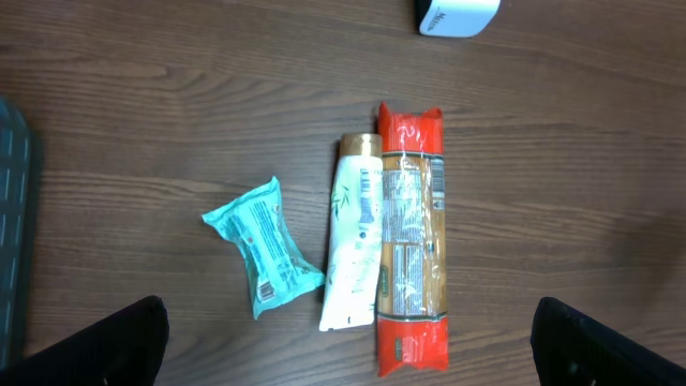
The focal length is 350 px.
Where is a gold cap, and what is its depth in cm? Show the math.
Pixel: (360, 144)
Opposite edges: (340, 144), (381, 145)
Apparent size = √((381 − 340)² + (145 − 144)²) = 41 px
True size ≈ 4.5 cm
Depth = focal length × true size / apparent size = 350 × 4.5 / 41 = 38.4 cm
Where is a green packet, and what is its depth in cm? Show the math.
Pixel: (249, 221)
Opposite edges: (239, 197), (292, 299)
Apparent size = √((292 − 239)² + (299 − 197)²) = 115 px
True size ≈ 11.9 cm
Depth = focal length × true size / apparent size = 350 × 11.9 / 115 = 36.2 cm
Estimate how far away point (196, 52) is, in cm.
38.7
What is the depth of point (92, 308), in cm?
34.2
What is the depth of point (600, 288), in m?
0.476
